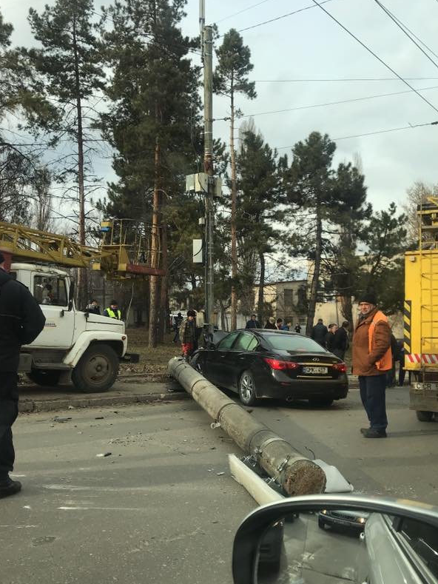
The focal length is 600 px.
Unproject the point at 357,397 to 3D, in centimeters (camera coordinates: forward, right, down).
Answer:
(1322, 309, 234)

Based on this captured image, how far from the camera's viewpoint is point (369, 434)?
26.4 feet

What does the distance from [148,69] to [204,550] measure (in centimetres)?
2459

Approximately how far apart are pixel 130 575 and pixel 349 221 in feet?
117

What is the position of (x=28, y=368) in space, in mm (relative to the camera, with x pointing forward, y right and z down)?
(10802, -3402, 1364)

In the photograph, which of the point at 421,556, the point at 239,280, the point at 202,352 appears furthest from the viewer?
the point at 239,280

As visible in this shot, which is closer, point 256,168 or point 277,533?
point 277,533

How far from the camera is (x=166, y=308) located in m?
35.0

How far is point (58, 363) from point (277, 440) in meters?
7.28

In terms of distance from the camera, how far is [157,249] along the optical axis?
88.5ft

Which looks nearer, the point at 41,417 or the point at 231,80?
the point at 41,417

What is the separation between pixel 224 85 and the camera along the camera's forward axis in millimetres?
33701

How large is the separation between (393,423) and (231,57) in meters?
27.8

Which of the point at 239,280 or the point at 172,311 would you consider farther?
the point at 172,311

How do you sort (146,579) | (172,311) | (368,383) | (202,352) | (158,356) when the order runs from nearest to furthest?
(146,579)
(368,383)
(202,352)
(158,356)
(172,311)

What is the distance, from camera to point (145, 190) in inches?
1085

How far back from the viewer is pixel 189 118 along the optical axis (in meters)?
27.0

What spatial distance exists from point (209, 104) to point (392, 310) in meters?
24.0

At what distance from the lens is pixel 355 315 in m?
63.7

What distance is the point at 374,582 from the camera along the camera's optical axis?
1431 mm

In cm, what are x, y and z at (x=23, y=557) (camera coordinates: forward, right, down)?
(386, -126, 171)

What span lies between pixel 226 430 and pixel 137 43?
924 inches

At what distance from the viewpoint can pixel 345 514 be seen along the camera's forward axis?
155cm
